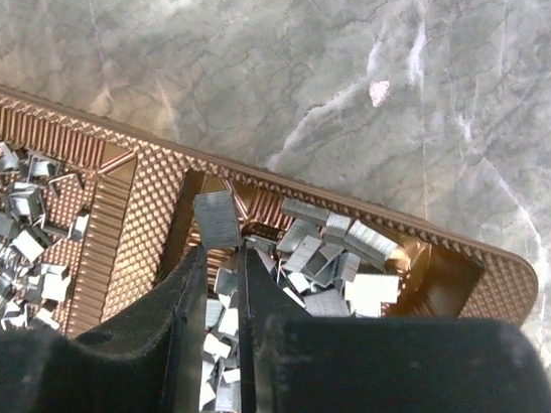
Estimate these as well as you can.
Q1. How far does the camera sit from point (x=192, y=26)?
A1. around 0.159 m

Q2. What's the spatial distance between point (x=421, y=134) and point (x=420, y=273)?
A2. around 0.054 m

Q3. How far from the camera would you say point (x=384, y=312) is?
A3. around 0.181 m

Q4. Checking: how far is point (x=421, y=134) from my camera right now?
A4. around 0.172 m

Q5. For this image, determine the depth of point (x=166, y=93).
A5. around 0.167 m

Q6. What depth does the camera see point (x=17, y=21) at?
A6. around 0.158 m

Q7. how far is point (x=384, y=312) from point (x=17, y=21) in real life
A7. around 0.184 m

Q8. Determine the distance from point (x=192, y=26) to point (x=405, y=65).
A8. around 0.080 m

